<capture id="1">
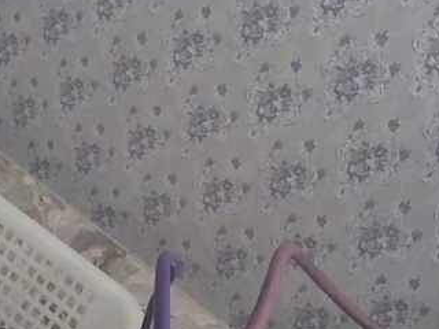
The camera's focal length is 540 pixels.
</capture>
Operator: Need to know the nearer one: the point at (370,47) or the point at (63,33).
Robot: The point at (370,47).
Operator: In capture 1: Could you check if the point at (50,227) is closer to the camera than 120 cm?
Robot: Yes.
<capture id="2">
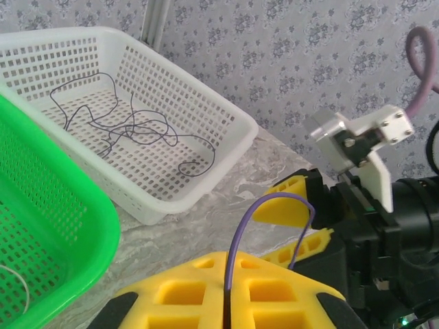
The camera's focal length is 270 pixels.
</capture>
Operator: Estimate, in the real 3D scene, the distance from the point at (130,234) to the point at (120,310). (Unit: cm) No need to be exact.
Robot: Around 32 cm.
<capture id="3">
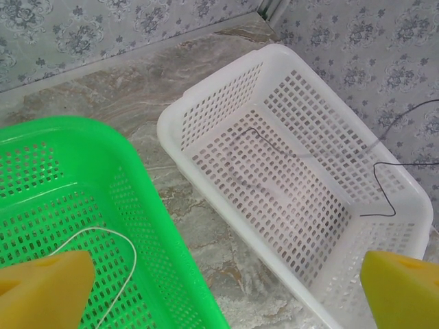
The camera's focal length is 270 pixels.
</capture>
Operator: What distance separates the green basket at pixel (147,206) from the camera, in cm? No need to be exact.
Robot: Around 26 cm.
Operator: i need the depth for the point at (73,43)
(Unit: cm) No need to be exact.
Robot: Around 36 cm.
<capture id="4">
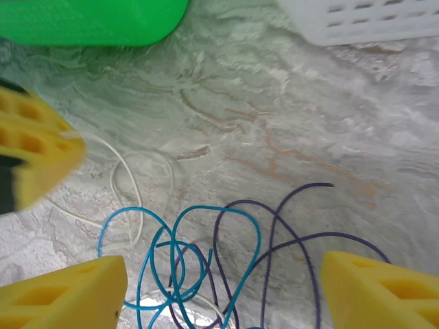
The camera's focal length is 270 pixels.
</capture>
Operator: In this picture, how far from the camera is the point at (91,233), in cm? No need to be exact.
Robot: Around 19 cm.
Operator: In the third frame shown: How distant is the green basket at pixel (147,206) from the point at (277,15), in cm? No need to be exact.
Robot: Around 57 cm.
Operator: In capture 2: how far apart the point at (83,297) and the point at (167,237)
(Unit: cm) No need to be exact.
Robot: Around 12 cm.
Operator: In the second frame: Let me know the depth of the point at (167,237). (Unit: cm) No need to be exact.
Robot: Around 37 cm.
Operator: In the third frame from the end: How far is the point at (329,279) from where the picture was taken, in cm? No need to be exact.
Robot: Around 17 cm.
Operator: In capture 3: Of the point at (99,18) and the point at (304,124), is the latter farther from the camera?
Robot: Yes.
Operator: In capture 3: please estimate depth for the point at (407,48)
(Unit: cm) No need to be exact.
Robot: Around 48 cm.
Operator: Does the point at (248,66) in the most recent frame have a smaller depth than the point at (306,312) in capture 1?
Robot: Yes.
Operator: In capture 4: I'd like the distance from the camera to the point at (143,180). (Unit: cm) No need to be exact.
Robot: Around 19 cm.
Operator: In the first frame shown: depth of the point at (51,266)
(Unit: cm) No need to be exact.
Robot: Around 42 cm.
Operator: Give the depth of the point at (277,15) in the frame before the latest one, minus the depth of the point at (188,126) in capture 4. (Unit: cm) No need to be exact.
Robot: 44 cm.
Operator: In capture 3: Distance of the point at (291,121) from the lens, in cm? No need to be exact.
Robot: Around 46 cm.
